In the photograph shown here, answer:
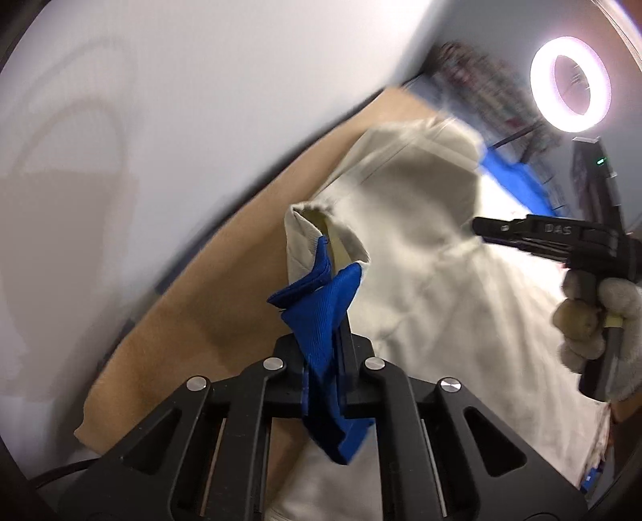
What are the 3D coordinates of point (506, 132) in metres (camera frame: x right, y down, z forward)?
(0.786, -0.519, 0.725)

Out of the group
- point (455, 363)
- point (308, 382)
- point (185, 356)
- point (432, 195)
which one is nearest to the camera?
point (308, 382)

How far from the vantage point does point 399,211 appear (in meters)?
0.221

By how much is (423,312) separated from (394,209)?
3.87 inches

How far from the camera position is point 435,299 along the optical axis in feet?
0.626

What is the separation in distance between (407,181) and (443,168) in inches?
1.97

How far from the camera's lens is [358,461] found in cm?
11.4

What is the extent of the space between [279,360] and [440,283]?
0.172m

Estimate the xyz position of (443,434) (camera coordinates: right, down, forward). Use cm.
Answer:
(3.4, 5.0, 4.7)

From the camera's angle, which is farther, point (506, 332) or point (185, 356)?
point (506, 332)

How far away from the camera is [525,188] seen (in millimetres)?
414

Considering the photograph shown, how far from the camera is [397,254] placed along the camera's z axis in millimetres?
198

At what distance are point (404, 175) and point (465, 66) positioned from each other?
0.985m

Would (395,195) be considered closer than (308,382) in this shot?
No

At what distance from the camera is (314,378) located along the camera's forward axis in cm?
7.5

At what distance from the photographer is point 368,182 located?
0.223 m

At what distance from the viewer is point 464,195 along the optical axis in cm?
23.3

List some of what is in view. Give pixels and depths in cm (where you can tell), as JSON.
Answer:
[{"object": "tan mat", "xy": [192, 320], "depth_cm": 13.2}, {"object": "beige sleeve", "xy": [401, 188], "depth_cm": 23.1}, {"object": "lit ring light", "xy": [569, 84]}, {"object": "pale wall", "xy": [160, 100]}, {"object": "blue cuff", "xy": [317, 316]}]
